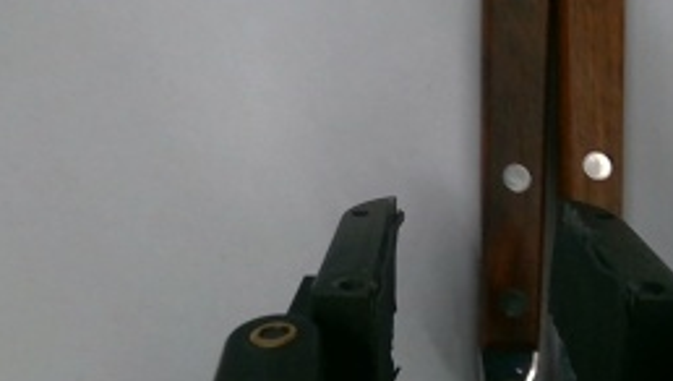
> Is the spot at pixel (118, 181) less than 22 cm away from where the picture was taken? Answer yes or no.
Yes
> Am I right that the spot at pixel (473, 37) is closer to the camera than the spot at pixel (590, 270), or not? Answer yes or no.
No
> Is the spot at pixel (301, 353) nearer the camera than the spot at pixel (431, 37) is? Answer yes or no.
Yes
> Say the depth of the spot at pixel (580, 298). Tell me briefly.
Estimated at 8.0 cm.
